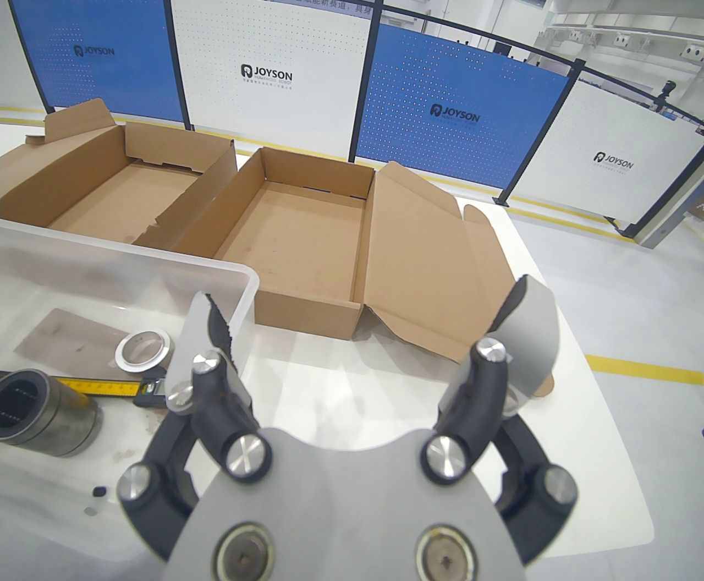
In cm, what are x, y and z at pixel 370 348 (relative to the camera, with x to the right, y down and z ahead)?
(2.3, 8.1, 31.0)

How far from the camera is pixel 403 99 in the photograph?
201.0cm

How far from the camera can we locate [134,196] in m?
0.416

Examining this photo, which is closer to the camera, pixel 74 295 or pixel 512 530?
pixel 512 530

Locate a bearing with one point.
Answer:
(38, 413)

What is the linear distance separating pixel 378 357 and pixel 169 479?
0.255m

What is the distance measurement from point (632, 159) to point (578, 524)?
3.079m

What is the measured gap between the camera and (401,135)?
2.206m

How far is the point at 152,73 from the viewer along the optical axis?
6.558ft

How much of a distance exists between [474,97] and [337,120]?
108.3cm

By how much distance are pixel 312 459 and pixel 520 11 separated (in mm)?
3607

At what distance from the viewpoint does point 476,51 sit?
1.732m

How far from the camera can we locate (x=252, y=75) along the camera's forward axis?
78.20 inches

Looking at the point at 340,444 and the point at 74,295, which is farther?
the point at 74,295

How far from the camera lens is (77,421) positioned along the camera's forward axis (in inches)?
7.51

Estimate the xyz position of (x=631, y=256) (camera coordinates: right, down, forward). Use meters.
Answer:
(2.463, -0.202, 2.171)

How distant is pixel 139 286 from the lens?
263 mm

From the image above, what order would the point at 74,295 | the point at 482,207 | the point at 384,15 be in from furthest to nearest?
1. the point at 384,15
2. the point at 482,207
3. the point at 74,295
